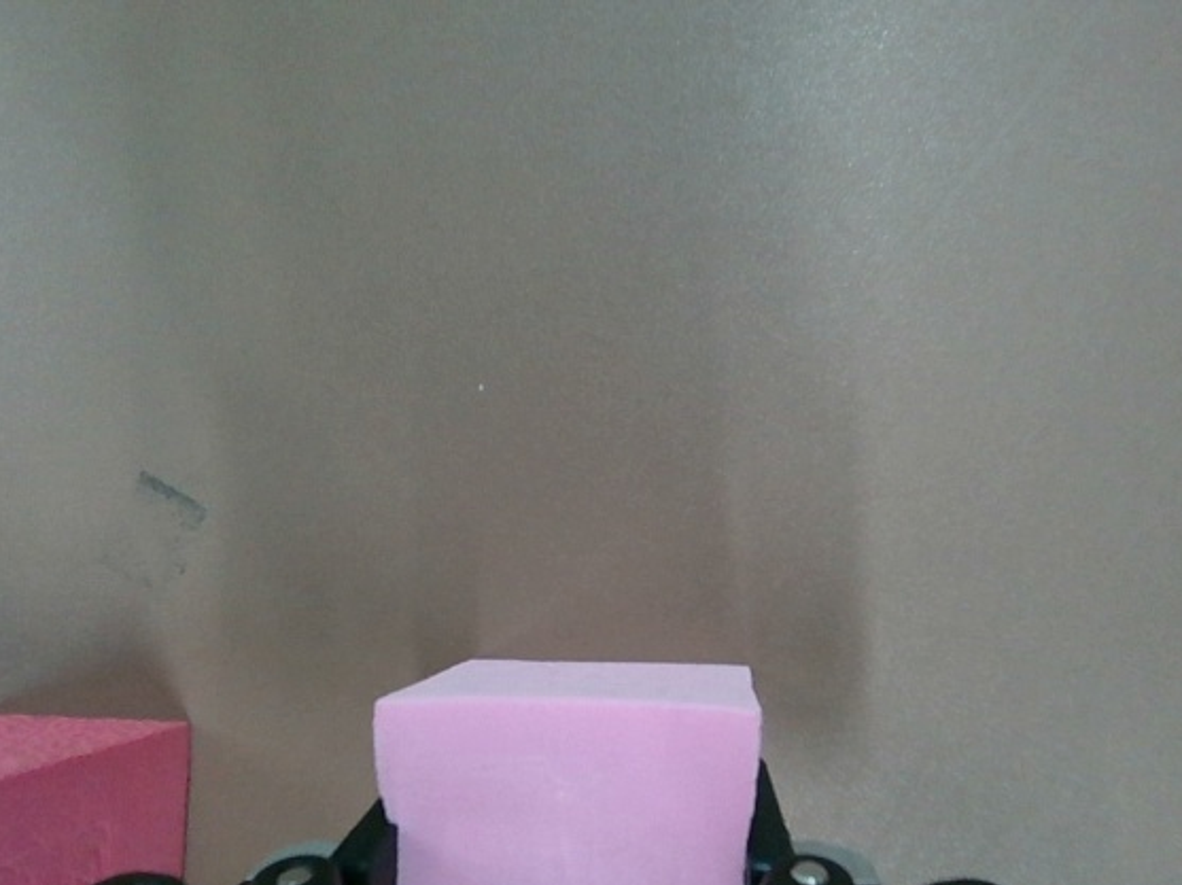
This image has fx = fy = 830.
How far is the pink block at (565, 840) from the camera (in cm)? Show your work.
Physical span ≈ 5.3 cm
Endpoints: (402, 838), (744, 843)
Span in the image = √((744 − 402)² + (843 − 838)²) = 342 px
Distance = focal length × physical span ÷ span in the image = 830 × 5.3 ÷ 342 = 12.9 cm
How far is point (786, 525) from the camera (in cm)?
18.1
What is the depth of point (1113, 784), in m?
0.17
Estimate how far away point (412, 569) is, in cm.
18.9
